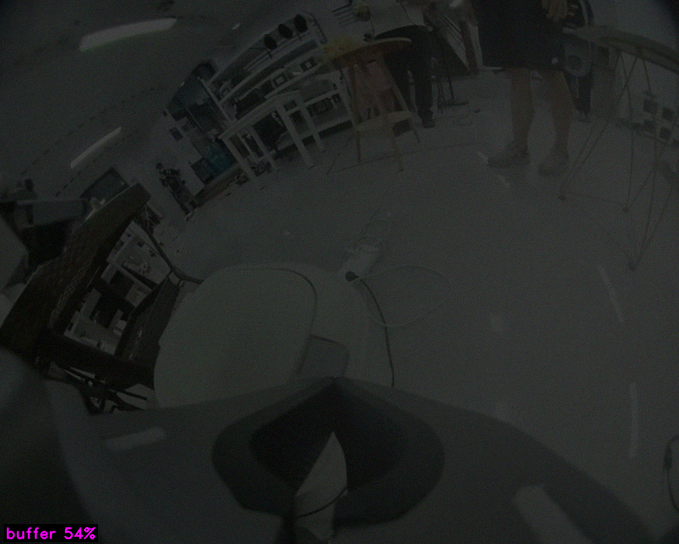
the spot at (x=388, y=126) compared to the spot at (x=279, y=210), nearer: The spot at (x=388, y=126).
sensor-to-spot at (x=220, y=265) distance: 1.25 m.
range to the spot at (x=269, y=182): 2.19 m.
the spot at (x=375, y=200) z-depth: 0.97 m.
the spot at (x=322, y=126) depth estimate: 2.57 m.
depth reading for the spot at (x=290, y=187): 1.68 m.
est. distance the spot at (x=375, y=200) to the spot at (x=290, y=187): 1.04 m.
